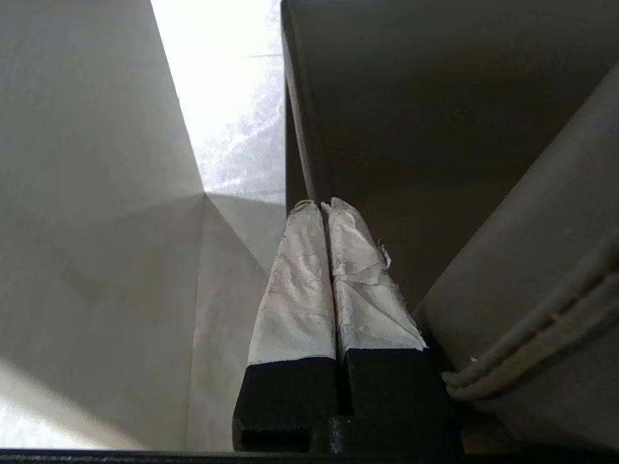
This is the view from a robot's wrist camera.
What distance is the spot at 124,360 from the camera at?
Approx. 490 millimeters

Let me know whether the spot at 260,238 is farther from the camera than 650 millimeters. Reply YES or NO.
YES

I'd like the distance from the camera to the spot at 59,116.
Approx. 367 millimeters

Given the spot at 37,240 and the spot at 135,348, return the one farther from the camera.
The spot at 135,348

